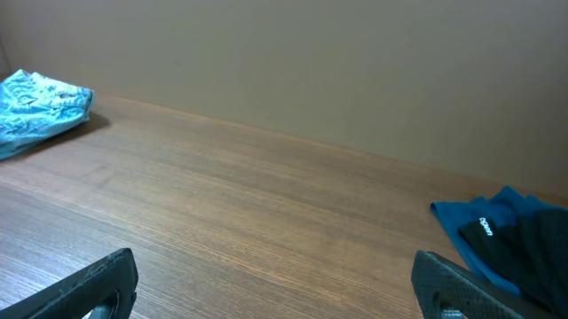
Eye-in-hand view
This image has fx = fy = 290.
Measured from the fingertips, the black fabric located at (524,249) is 417 mm away.
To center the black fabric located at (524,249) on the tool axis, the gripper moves 307 mm to the right and 185 mm down.
